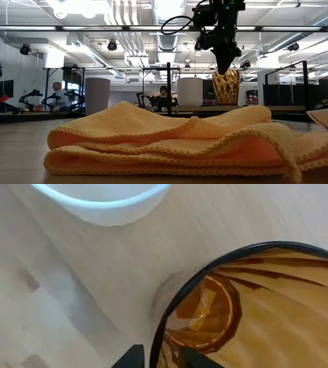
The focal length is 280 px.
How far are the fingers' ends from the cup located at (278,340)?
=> 8.2 cm
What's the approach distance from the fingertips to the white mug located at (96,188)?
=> 11.1 cm
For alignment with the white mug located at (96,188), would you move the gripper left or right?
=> left
